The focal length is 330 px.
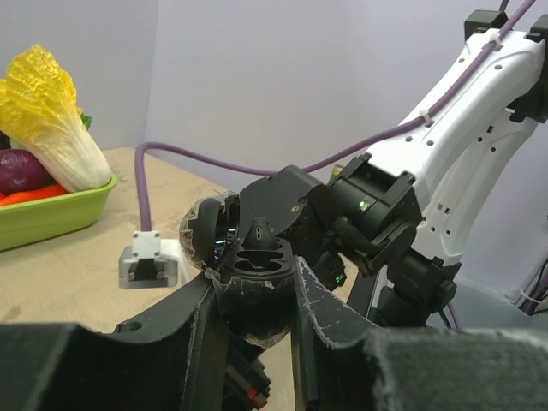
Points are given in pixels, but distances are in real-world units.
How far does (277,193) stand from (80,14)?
28.29 inches

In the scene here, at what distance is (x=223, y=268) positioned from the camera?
10.6 cm

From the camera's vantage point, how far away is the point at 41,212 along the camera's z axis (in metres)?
0.445

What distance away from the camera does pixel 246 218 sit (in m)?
0.222

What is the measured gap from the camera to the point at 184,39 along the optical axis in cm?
83.6

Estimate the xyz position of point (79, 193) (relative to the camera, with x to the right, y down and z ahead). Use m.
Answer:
(-0.289, -0.021, 0.478)

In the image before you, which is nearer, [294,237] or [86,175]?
[294,237]

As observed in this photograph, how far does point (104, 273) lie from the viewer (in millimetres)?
462

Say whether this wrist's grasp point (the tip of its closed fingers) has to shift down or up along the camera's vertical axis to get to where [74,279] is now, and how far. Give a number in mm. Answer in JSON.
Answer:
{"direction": "down", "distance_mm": 70}

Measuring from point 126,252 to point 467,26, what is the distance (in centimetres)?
37.7

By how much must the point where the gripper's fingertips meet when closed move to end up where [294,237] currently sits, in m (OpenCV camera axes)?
(0.018, -0.005, 0.069)

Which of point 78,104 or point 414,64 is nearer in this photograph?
point 414,64

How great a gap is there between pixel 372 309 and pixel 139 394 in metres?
0.556

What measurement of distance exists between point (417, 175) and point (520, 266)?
582 mm

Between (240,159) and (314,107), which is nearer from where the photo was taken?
(314,107)

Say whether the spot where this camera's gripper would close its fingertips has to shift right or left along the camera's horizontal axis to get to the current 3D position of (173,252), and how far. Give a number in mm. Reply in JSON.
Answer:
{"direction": "left", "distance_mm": 70}

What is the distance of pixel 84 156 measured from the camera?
1.580 feet

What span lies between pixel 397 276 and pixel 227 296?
41.2 cm

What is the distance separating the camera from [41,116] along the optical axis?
431 mm

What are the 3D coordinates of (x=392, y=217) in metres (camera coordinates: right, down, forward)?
(0.091, 0.007, 0.269)

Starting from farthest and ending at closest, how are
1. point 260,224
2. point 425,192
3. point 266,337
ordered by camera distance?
point 425,192 > point 260,224 > point 266,337

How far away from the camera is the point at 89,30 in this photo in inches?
27.72

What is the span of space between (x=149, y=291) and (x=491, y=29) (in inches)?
19.40

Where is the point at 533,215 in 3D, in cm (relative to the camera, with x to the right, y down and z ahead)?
(49.9, 1.4, 64.7)

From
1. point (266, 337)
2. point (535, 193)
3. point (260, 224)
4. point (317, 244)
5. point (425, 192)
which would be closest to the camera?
point (266, 337)

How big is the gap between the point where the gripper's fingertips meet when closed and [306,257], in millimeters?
95

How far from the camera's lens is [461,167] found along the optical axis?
396 millimetres
